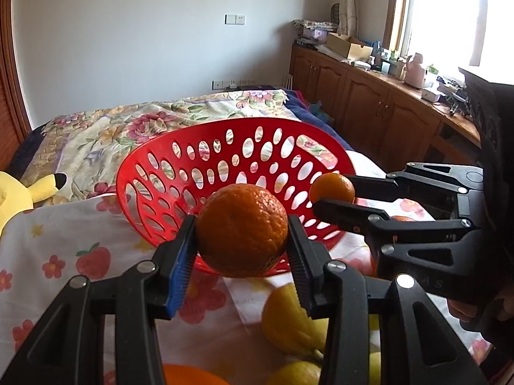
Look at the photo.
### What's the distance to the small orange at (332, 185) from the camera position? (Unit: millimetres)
I'd say 160 mm.

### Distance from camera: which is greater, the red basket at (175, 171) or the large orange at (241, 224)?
That would be the red basket.

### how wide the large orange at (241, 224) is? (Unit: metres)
About 0.039 m across.

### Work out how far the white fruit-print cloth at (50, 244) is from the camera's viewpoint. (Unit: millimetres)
221 mm from the camera.

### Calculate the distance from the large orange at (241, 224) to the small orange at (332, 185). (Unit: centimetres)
The distance is about 9.3 cm.

